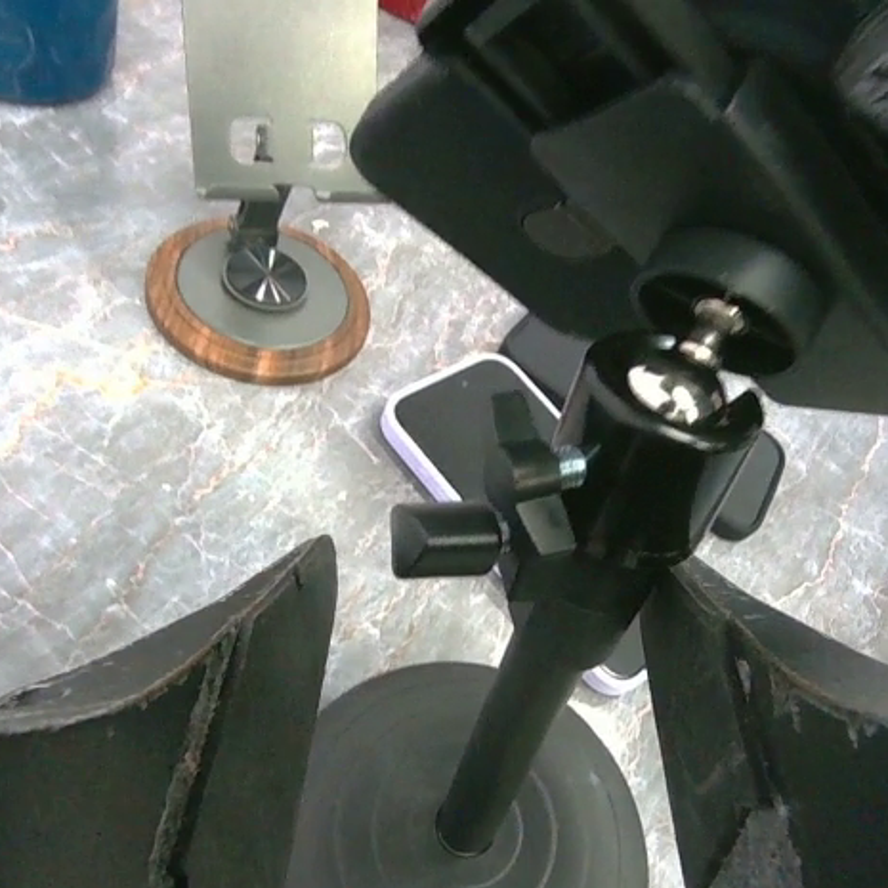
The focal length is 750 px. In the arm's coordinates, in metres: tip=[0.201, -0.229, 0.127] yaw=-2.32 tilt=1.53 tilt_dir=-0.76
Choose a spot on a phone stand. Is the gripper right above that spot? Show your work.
Phone stand: pixel (247, 295)
Where the gripper would land: (485, 554)
Error right in the image ≈ -0.066 m
Error up in the image ≈ 0.165 m
Image right, in the arm's axes = (cos(yaw), sin(yaw)) = (cos(-2.32), sin(-2.32)) = (-0.681, -0.732)
Image up, in the arm's axes = (-sin(yaw), cos(yaw)) = (0.732, -0.681)
Move = error right × image right + error up × image up = -0.066 × (-0.681, -0.732) + 0.165 × (0.732, -0.681) = (0.166, -0.064) m
Target = tip + move = (0.201, -0.229) + (0.166, -0.064) = (0.367, -0.293) m
Distance to move = √(0.166² + (-0.064)²) = 0.178 m
Lined up (within 0.02 m)? 0.178 ≥ 0.02, so no
